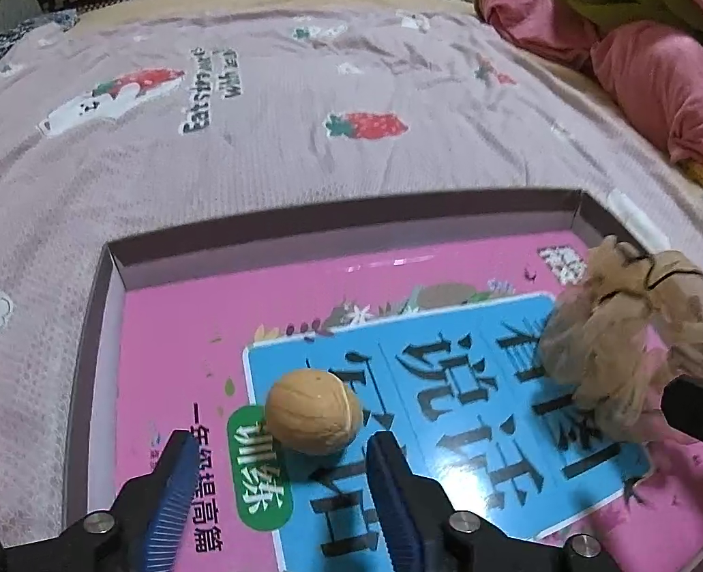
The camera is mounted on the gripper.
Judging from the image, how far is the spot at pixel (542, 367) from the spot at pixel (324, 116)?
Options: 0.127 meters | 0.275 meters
0.275 meters
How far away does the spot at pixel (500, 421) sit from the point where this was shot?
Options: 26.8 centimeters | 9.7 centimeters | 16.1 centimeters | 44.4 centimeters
16.1 centimeters
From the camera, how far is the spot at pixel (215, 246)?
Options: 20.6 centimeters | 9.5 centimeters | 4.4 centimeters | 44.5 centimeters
20.6 centimeters
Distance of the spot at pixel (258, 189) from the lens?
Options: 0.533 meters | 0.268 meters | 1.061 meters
0.268 meters
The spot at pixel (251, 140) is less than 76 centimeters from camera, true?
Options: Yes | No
Yes
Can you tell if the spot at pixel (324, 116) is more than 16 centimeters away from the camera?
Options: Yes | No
Yes
